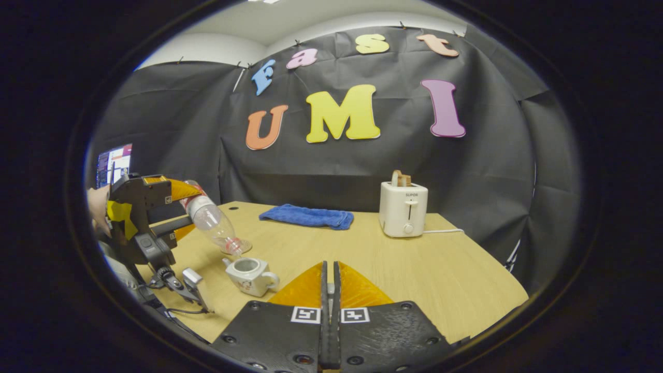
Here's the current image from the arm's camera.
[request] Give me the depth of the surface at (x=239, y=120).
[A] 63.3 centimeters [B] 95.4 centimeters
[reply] [B] 95.4 centimeters
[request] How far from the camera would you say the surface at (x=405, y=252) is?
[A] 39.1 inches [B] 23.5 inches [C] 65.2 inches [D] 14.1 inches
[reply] [D] 14.1 inches
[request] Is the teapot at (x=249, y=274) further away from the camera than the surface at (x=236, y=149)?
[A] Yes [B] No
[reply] [B] No
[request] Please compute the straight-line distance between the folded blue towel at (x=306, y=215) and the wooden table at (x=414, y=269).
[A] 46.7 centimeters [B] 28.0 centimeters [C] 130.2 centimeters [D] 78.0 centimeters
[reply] [A] 46.7 centimeters
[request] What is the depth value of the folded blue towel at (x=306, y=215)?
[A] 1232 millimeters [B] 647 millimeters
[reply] [B] 647 millimeters
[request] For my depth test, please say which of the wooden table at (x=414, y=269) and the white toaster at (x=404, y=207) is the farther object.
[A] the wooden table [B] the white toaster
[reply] [B] the white toaster
